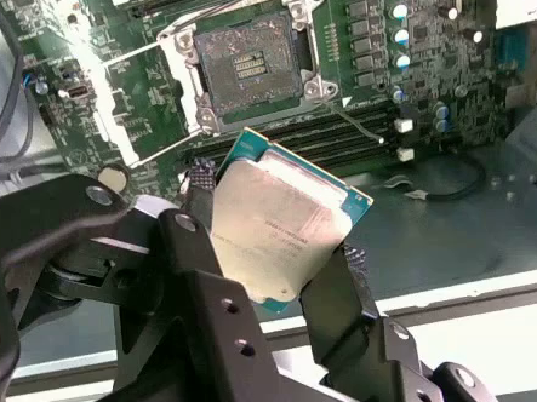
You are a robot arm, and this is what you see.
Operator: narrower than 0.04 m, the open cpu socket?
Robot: No
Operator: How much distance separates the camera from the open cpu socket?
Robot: Approx. 0.301 m
